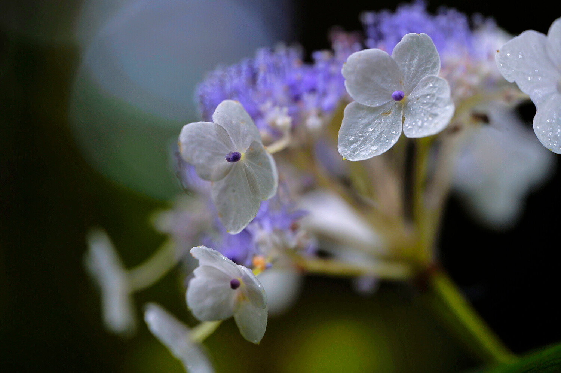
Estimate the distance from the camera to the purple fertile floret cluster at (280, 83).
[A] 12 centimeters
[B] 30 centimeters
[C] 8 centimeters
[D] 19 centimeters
[A] 12 centimeters
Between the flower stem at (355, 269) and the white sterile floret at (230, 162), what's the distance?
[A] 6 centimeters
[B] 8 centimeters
[A] 6 centimeters
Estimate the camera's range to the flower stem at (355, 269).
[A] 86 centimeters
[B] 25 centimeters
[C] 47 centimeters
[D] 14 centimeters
[D] 14 centimeters
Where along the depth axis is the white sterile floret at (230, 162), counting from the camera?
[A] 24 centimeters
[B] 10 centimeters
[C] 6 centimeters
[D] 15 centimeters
[B] 10 centimeters
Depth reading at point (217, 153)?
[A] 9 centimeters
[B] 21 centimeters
[A] 9 centimeters
